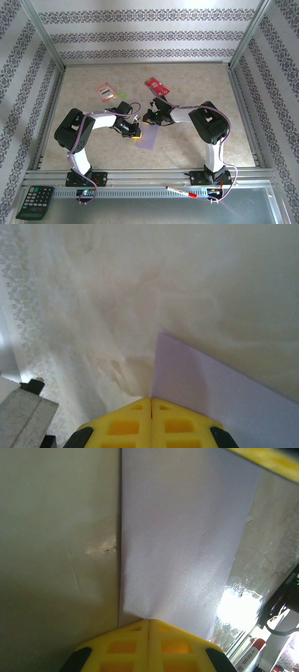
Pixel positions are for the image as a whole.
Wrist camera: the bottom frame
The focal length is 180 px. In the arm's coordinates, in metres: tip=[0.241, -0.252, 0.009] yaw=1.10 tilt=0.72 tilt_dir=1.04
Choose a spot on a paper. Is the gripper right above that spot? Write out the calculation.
Paper: pixel (182, 541)
Where the gripper would land: (147, 628)
Offset right in the image ≈ 0.021 m
Offset up in the image ≈ 0.043 m
Image right, in the arm's axes = (cos(yaw), sin(yaw)) = (cos(1.10), sin(1.10)) = (0.454, 0.891)
Image up, in the arm's axes = (-sin(yaw), cos(yaw)) = (-0.891, 0.454)
Move = offset right * image right + offset up * image up = 0.021 * (0.454, 0.891) + 0.043 * (-0.891, 0.454) = (-0.029, 0.038) m
Goal = tip + move = (0.241, -0.252) + (-0.029, 0.038) = (0.212, -0.214) m
Distance to move = sqrt((-0.029)^2 + 0.038^2) = 0.048 m
Lined up (within 0.02 m)? 0.048 >= 0.02, so no
